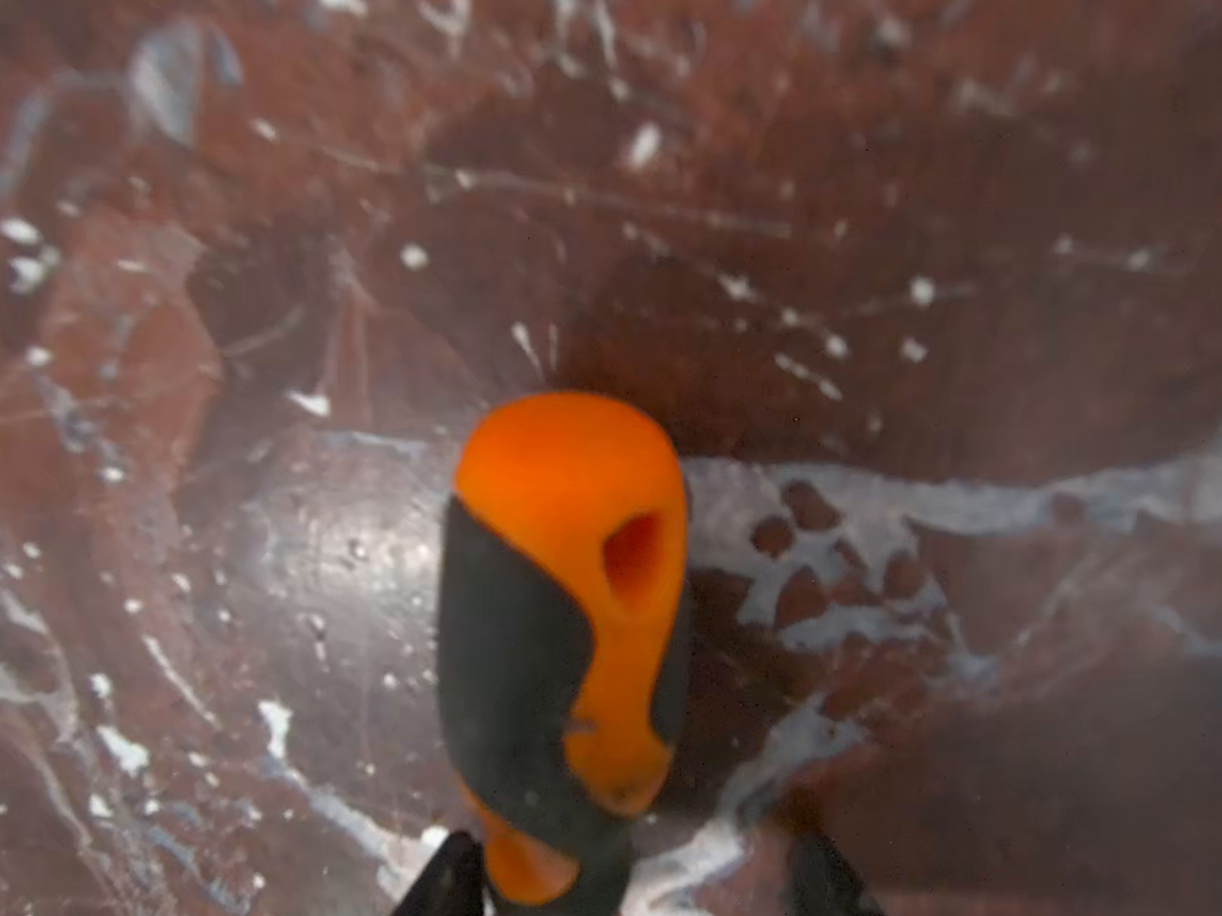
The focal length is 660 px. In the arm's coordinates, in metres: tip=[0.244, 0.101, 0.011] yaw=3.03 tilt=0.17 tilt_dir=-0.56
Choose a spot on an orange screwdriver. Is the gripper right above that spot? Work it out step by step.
Orange screwdriver: at (562, 610)
Going straight down, the gripper lands at: (618, 865)
Error right in the image ≈ -0.001 m
Error up in the image ≈ 0.053 m
Image right, in the arm's axes = (cos(yaw), sin(yaw)) = (cos(3.03), sin(3.03)) = (-0.994, 0.111)
Image up, in the arm's axes = (-sin(yaw), cos(yaw)) = (-0.111, -0.994)
Move = error right × image right + error up × image up = -0.001 × (-0.994, 0.111) + 0.053 × (-0.111, -0.994) = (-0.005, -0.053) m
New position = tip + move = (0.244, 0.101) + (-0.005, -0.053) = (0.239, 0.048) m
Length of the move = √((-0.005)² + (-0.053)²) = 0.053 m
Lined up (within 0.02 m)? 0.053 ≥ 0.02, so no
